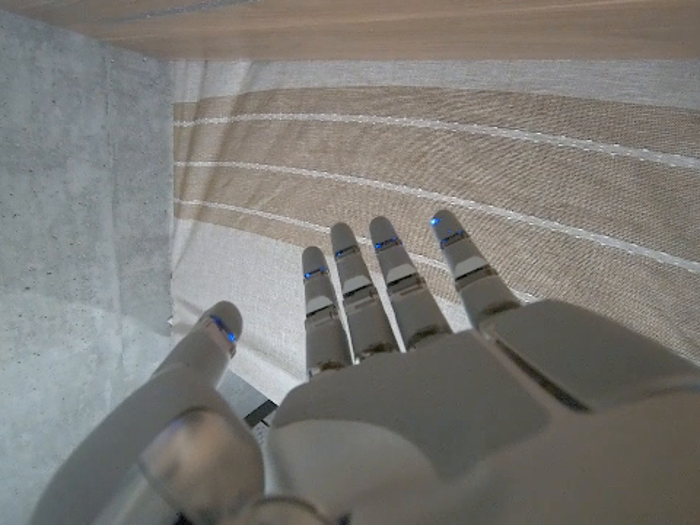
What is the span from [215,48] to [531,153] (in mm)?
665

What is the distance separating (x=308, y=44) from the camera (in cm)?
58.1

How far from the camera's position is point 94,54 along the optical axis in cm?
76.0

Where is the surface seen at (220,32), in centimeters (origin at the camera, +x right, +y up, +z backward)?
(-23.9, 38.6, -58.1)

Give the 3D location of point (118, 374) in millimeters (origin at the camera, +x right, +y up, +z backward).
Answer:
(-797, -353, -1025)

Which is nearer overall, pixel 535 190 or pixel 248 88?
pixel 535 190

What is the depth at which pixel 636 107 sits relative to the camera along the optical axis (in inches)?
18.33

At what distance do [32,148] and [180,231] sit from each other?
40.6cm

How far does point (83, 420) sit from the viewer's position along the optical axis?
0.96 m

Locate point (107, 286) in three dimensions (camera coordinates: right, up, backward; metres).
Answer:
(-0.753, -0.068, -0.924)

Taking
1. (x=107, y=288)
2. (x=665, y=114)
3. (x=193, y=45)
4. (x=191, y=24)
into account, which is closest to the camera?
(x=665, y=114)

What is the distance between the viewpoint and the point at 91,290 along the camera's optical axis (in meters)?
0.89

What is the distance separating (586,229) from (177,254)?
1.08 m

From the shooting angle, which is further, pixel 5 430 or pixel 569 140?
pixel 5 430

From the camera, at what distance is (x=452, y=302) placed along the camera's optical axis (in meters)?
0.61

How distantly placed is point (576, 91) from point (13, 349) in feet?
4.24

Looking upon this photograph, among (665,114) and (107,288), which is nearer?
(665,114)

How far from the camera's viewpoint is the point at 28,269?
29.34 inches

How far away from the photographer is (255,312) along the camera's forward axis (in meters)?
0.89

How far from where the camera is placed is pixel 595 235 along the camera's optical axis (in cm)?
50.2

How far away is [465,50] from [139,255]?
1.01m

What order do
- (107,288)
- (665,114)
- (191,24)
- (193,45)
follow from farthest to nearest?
(107,288) > (193,45) > (191,24) > (665,114)

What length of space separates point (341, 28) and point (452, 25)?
0.512 feet
